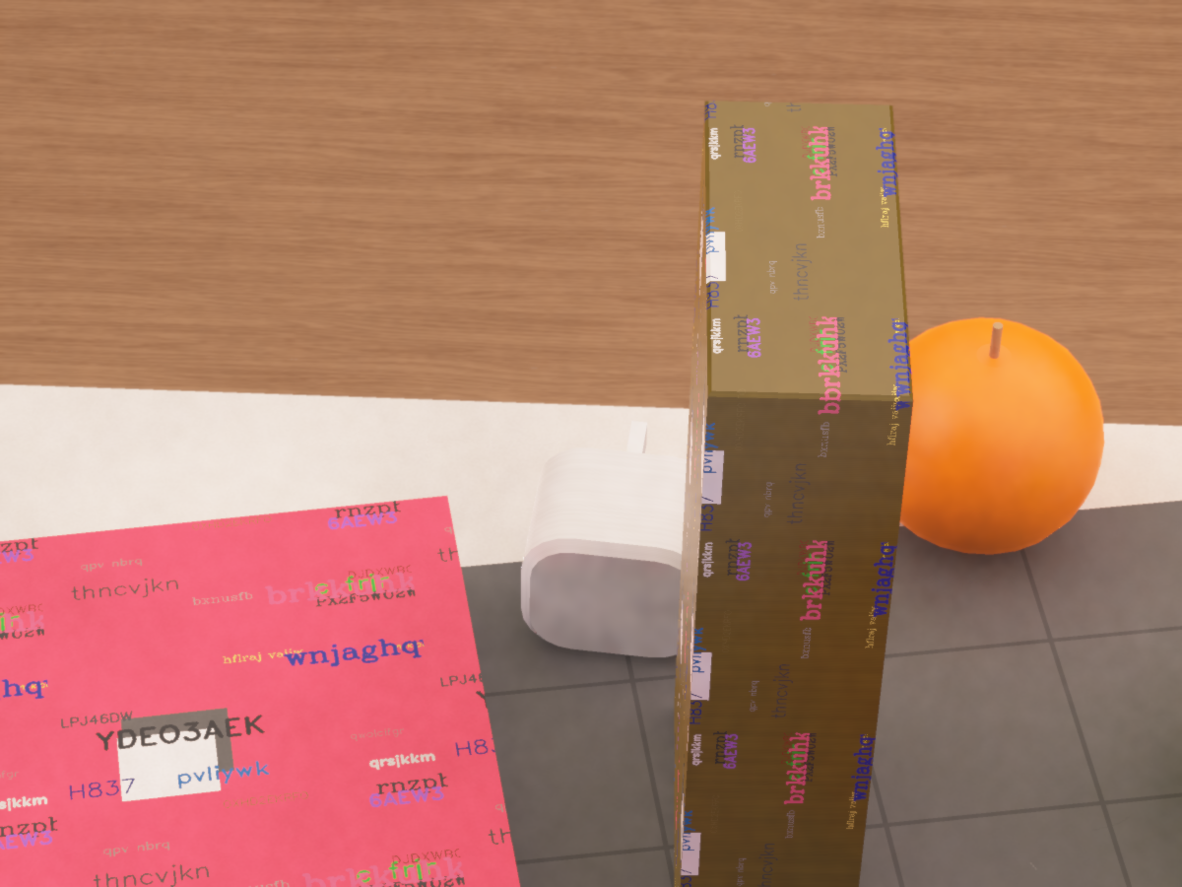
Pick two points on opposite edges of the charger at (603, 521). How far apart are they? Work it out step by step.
Real size ≈ 5.0 cm
Opposite edges: (597, 651), (607, 449)
Size in the image = sqrt((607 - 597)^2 + (651 - 449)^2) = 202 px
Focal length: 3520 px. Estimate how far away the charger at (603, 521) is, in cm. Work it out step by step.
Distance = focal length * real size / size in the image = 3520 * 5.0 / 202 = 87.1 cm
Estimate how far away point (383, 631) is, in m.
0.847
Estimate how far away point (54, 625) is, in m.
0.847
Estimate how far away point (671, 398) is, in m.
2.199
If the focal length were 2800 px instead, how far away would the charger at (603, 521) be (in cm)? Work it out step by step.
Distance = focal length * real size / size in the image = 2800 * 5.0 / 202 = 69.3 cm
